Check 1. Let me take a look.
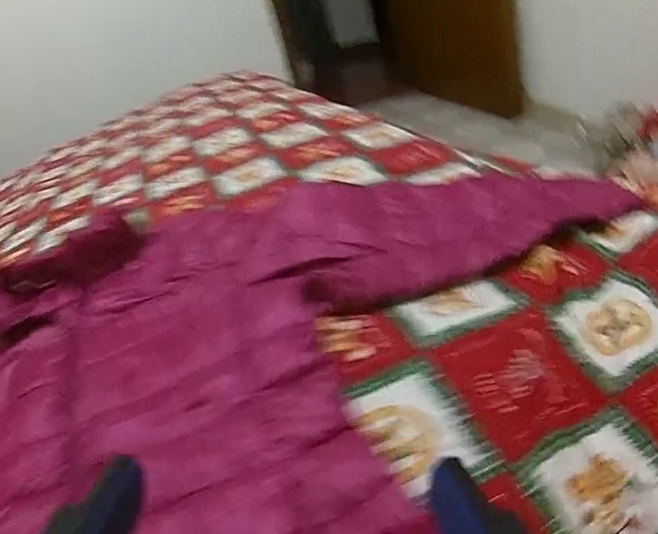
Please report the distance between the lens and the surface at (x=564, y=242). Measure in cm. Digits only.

34.7

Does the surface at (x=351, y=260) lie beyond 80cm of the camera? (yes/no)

no

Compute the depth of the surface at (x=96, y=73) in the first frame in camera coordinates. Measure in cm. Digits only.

174.0

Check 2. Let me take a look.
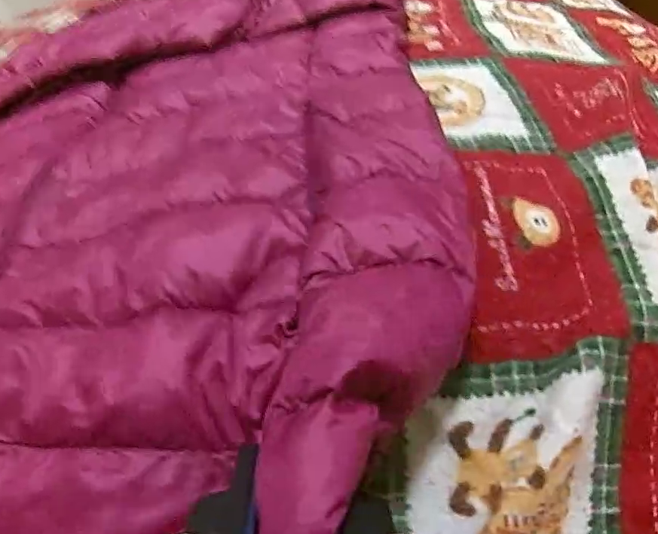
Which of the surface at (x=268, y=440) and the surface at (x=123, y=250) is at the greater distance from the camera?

surface at (x=123, y=250)

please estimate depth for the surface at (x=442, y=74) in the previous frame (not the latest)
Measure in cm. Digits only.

243.6

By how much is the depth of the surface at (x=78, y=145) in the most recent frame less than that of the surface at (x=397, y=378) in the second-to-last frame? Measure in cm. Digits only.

7.8

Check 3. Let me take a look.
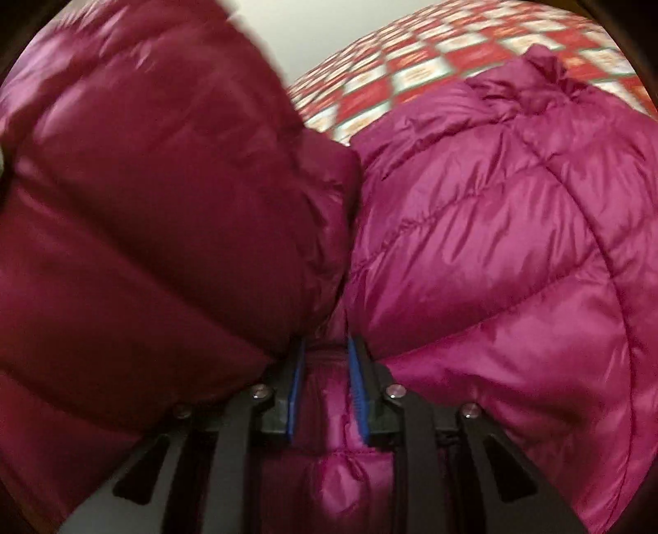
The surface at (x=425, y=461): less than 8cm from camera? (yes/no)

yes

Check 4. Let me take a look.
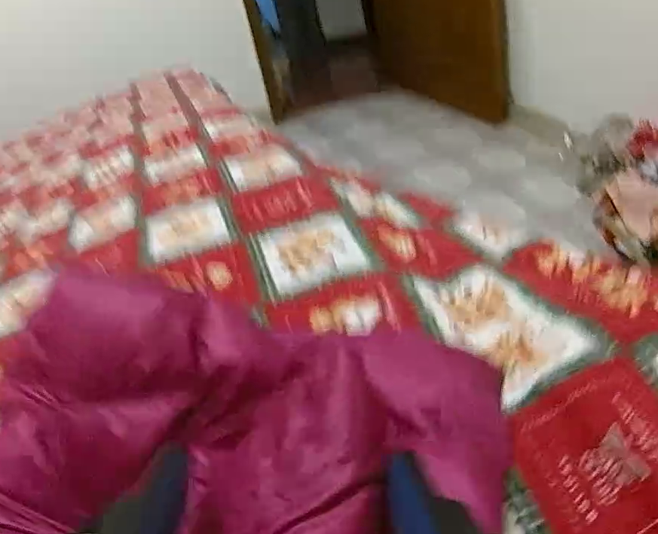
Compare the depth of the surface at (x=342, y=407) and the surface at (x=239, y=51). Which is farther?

surface at (x=239, y=51)

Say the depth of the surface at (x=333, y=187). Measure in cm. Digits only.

44.1

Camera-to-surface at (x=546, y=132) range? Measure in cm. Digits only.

181.6

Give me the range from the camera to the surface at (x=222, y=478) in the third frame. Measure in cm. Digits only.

4.3

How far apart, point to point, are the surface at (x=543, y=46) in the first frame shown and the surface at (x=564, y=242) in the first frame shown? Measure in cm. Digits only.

193.8

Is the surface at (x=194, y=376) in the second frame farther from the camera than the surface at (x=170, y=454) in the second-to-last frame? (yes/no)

yes

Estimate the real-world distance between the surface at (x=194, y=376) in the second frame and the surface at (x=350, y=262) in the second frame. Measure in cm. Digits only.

5.0

